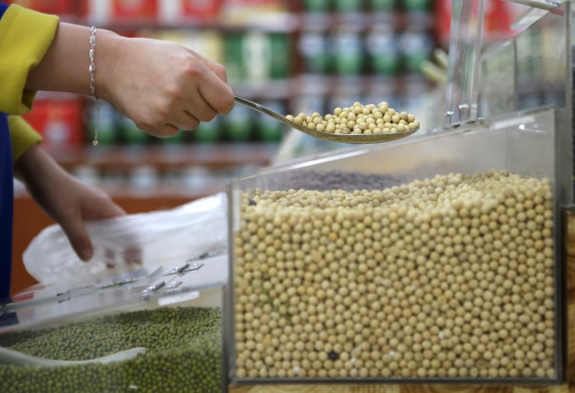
How far from the camera would you say the plastic bag located at (x=131, y=243) is?
Approx. 100.2 centimeters.
camera to the metal spoon located at (x=323, y=133) distance pls
Approx. 75.8 centimeters.
What distance is the spot at (x=267, y=277) from the camera at?
Approx. 66.5 centimeters.
